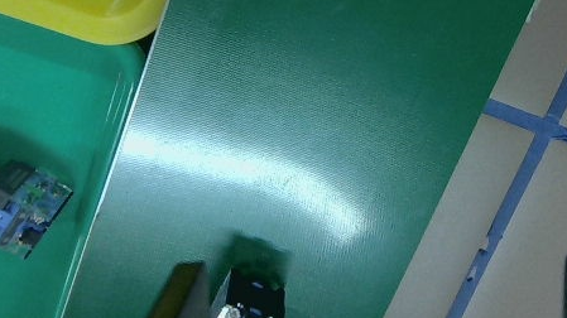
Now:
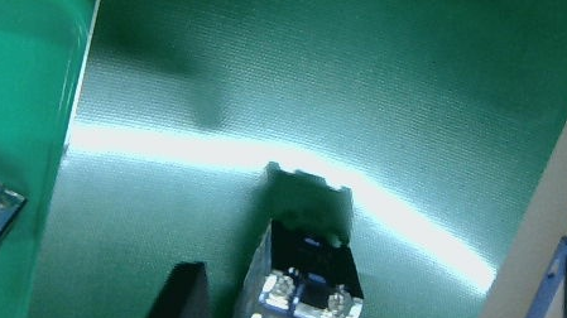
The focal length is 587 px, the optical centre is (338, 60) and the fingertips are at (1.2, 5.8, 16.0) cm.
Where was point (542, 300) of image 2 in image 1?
[462, 300]
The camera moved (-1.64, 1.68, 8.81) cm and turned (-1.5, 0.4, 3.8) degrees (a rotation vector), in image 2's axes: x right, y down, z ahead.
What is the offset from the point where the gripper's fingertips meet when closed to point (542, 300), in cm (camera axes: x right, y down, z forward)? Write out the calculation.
In image 1: (462, 300)
Lens distortion: small
Without the rotation = (462, 300) rotated by (1.5, -0.4, -3.8) degrees = (471, 273)
Parallax in x = 471 - 542 = -71 px
Pixels from centre = 471 - 338 = 133 px
Depth = (focal length * move right - pixels from centre * move ahead) / parallax = (587 * (-1.64) - 133 * 8.81) / (-71) = (-962.68 - 1171.73) / (-71) = -2134.41 / (-71) = 30.1 cm
Right of the camera = (x - centre x) * depth / focal length = (542 - 338) * 30.1 / 587 = 10.5 cm
Down from the camera = (y - centre y) * depth / focal length = (300 - 60) * 30.1 / 587 = 12.3 cm
Offset = (right, down, depth) - fingertips = (10.5, 12.3, 30.1) - (1.2, 5.8, 16.0) = (9.3, 6.5, 14.1) cm
Between the fingers? no
